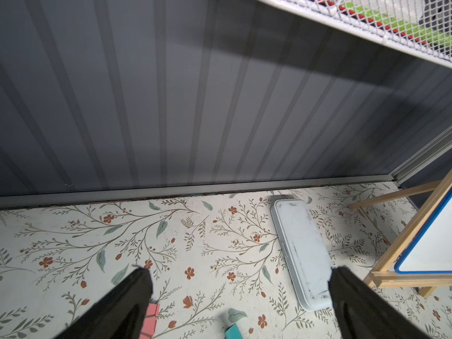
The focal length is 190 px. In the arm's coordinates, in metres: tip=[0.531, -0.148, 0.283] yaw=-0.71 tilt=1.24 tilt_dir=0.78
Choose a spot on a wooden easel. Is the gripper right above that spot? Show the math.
Wooden easel: pixel (382, 278)
Going straight down, the gripper lands at: (197, 334)
Error right in the picture ~ 0.297 m
Error up in the picture ~ 0.070 m
Picture right, in the arm's axes = (cos(yaw), sin(yaw)) = (cos(-0.71), sin(-0.71)) = (0.758, -0.652)
Picture up, in the arm's axes = (-sin(yaw), cos(yaw)) = (0.652, 0.758)
Move = error right * picture right + error up * picture up = 0.297 * (0.758, -0.652) + 0.070 * (0.652, 0.758) = (0.271, -0.141) m
New position = tip + move = (0.531, -0.148) + (0.271, -0.141) = (0.802, -0.289) m
Length of the move = sqrt(0.271**2 + (-0.141)**2) = 0.305 m
Lined up (within 0.02 m)? 0.305 >= 0.02, so no
